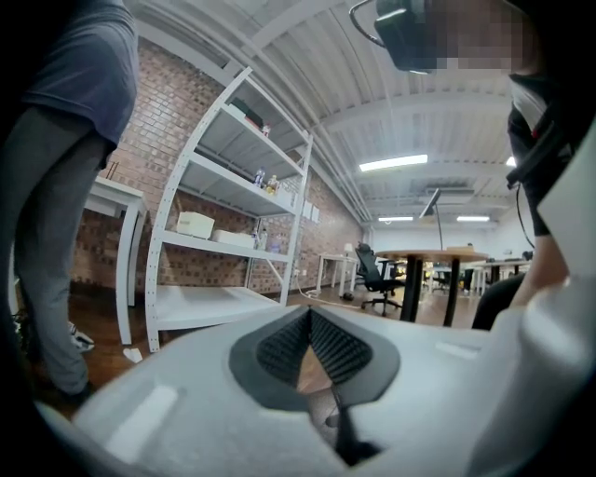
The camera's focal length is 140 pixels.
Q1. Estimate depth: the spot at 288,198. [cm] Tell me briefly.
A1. Along the camera's viewing axis, the spot at 288,198 is 199.2 cm out.

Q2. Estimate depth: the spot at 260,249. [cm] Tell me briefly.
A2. Along the camera's viewing axis, the spot at 260,249 is 118.6 cm out.

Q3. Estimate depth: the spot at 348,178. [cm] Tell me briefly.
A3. Along the camera's viewing axis, the spot at 348,178 is 289.4 cm out.

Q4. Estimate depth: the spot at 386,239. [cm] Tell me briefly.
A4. Along the camera's viewing axis, the spot at 386,239 is 450.3 cm out.

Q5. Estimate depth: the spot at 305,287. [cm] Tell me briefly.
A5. Along the camera's viewing axis, the spot at 305,287 is 234.5 cm out.

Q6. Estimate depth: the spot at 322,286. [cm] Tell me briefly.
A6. Along the camera's viewing axis, the spot at 322,286 is 279.8 cm out.

